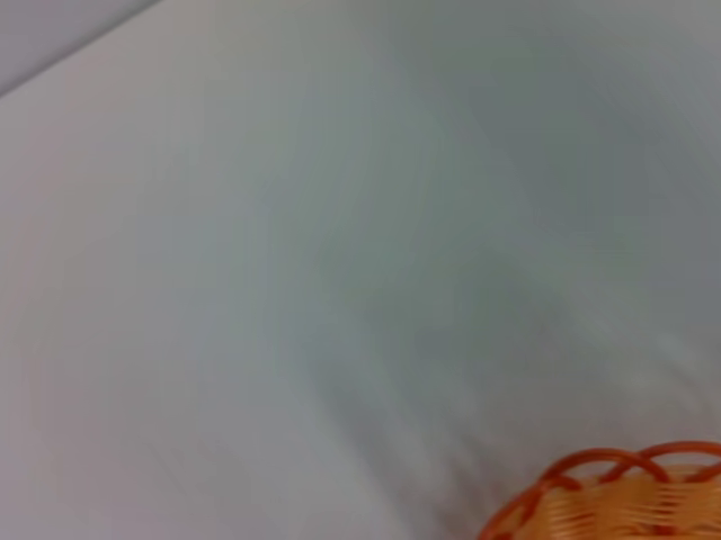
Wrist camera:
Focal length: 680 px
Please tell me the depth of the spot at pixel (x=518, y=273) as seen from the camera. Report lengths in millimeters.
about 267 mm
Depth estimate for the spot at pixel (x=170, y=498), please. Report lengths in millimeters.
about 238 mm
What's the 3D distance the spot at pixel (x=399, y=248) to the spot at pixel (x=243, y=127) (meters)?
about 0.082 m
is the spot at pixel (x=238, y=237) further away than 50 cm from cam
no
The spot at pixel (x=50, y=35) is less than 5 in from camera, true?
no
